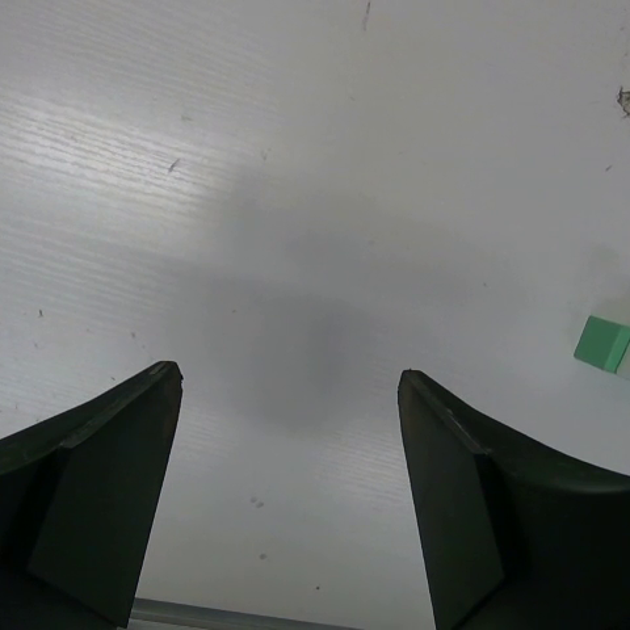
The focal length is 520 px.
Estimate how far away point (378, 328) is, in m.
0.32
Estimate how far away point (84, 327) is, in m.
0.29
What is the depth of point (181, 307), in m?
0.30
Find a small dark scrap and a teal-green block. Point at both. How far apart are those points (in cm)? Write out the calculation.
Small dark scrap: pixel (629, 104), depth ≈ 30.9 cm
Teal-green block: pixel (603, 344), depth ≈ 32.1 cm
Offset in the image plane ≈ 14.7 cm
Depth offset = 32.1 − 30.9 = 1.2 cm
Total distance = √(offset in the image plane² + depth offset²) = √(14.7² + 1.2²) = 14.7 cm
